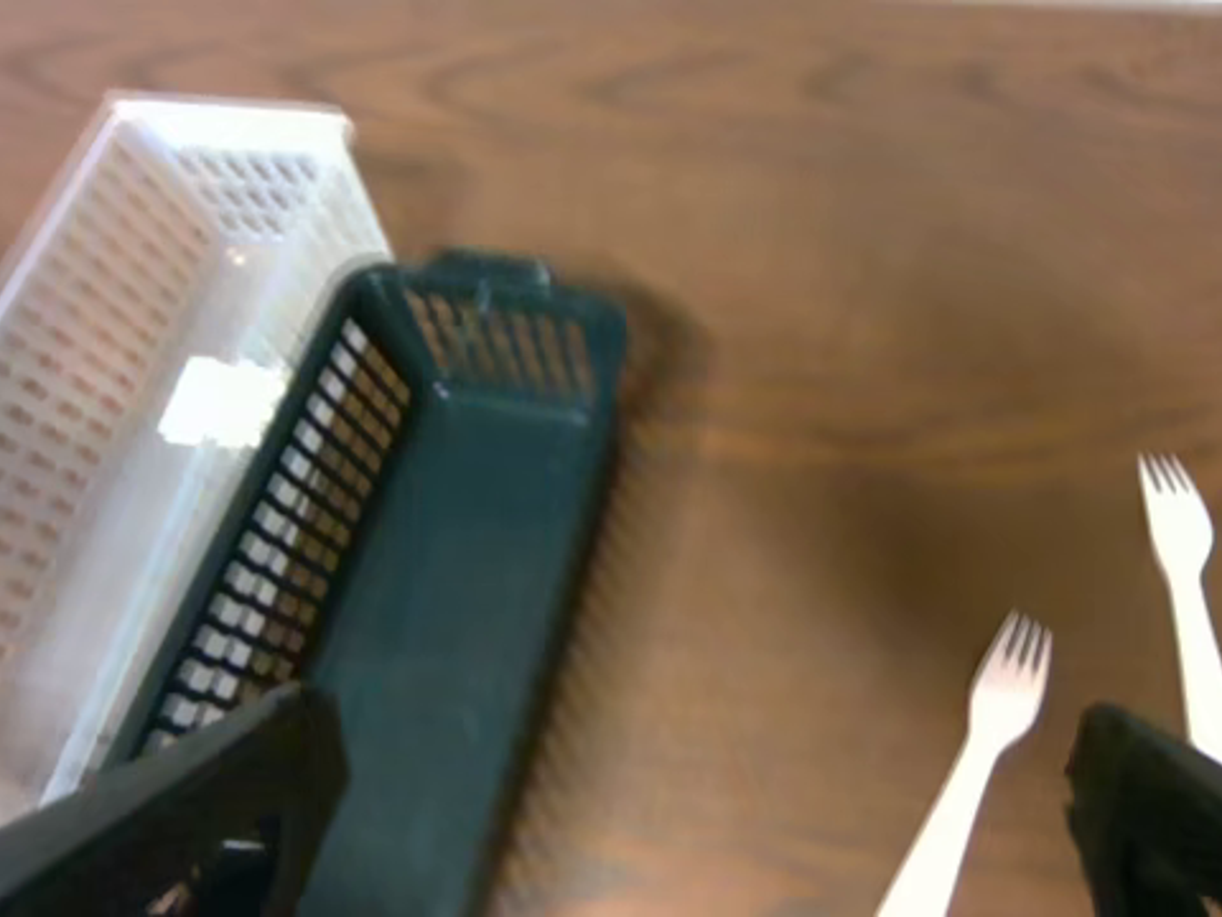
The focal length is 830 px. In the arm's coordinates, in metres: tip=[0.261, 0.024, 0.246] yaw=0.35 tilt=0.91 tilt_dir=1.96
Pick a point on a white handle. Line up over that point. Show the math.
White handle: at (925, 880)
Going straight down, the gripper lands at: (739, 845)
Gap right in the image ≈ 0.072 m
Gap up in the image ≈ -0.012 m
Image right, in the arm's axes = (cos(yaw), sin(yaw)) = (cos(0.35), sin(0.35)) = (0.939, 0.343)
Image up, in the arm's axes = (-sin(yaw), cos(yaw)) = (-0.343, 0.939)
Move = gap right × image right + gap up × image up = 0.072 × (0.939, 0.343) + (-0.012) × (-0.343, 0.939) = (0.072, 0.013) m
New position = tip + move = (0.261, 0.024) + (0.072, 0.013) = (0.333, 0.037) m
Distance to move = √(0.072² + 0.013²) = 0.073 m
Lined up before moving (within 0.02 m)? 0.073 ≥ 0.02, so no
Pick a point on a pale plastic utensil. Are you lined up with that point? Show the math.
Pale plastic utensil: at (1009, 683)
Going straight down, the gripper lands at: (739, 845)
Gap right in the image ≈ 0.116 m
Gap up in the image ≈ 0.062 m
Image right, in the arm's axes = (cos(yaw), sin(yaw)) = (cos(0.35), sin(0.35)) = (0.939, 0.343)
Image up, in the arm's axes = (-sin(yaw), cos(yaw)) = (-0.343, 0.939)
Move = gap right × image right + gap up × image up = 0.116 × (0.939, 0.343) + 0.062 × (-0.343, 0.939) = (0.088, 0.098) m
New position = tip + move = (0.261, 0.024) + (0.088, 0.098) = (0.349, 0.122) m
Distance to move = √(0.088² + 0.098²) = 0.132 m
Lined up (within 0.02 m)? 0.132 ≥ 0.02, so no
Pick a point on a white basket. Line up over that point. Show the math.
White basket: at (87, 416)
Going straight down, the gripper lands at: (739, 845)
Gap right in the image ≈ -0.317 m
Gap up in the image ≈ 0.188 m
Image right, in the arm's axes = (cos(yaw), sin(yaw)) = (cos(0.35), sin(0.35)) = (0.939, 0.343)
Image up, in the arm's axes = (-sin(yaw), cos(yaw)) = (-0.343, 0.939)
Move = gap right × image right + gap up × image up = -0.317 × (0.939, 0.343) + 0.188 × (-0.343, 0.939) = (-0.362, 0.068) m
New position = tip + move = (0.261, 0.024) + (-0.362, 0.068) = (-0.101, 0.092) m
Distance to move = √((-0.362)² + 0.068²) = 0.368 m
Lined up before moving (within 0.02 m)? 0.368 ≥ 0.02, so no
